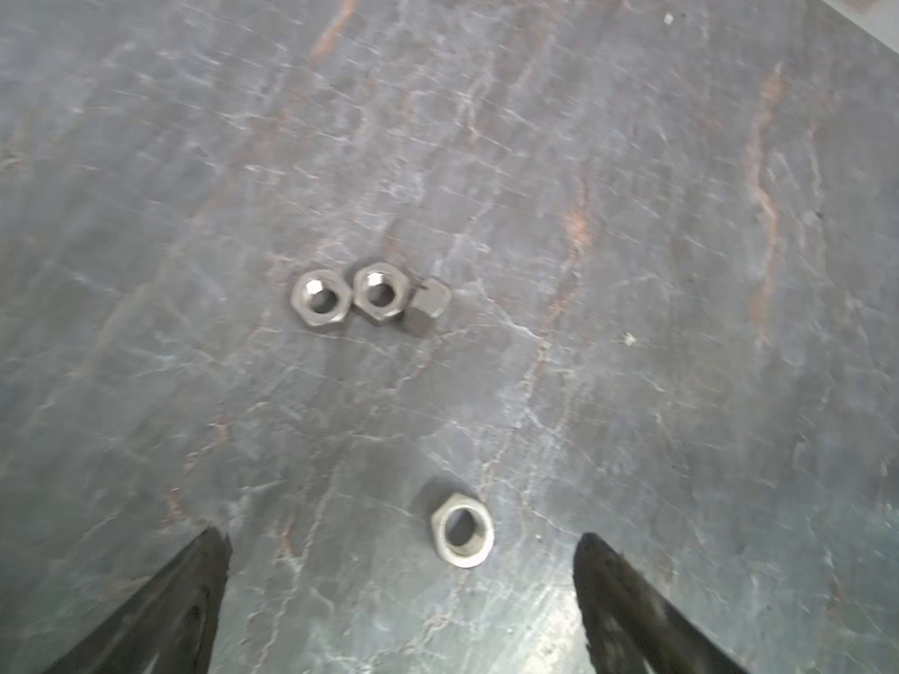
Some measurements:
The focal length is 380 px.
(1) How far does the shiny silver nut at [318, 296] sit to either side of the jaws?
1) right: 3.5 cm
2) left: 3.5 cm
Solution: 2
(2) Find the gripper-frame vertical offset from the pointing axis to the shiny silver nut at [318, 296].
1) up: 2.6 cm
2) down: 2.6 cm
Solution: 1
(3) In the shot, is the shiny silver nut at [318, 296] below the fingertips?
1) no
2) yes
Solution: 1
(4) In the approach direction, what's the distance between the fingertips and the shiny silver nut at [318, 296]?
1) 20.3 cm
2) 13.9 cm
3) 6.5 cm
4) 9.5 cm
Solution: 4
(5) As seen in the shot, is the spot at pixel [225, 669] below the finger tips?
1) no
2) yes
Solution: 2
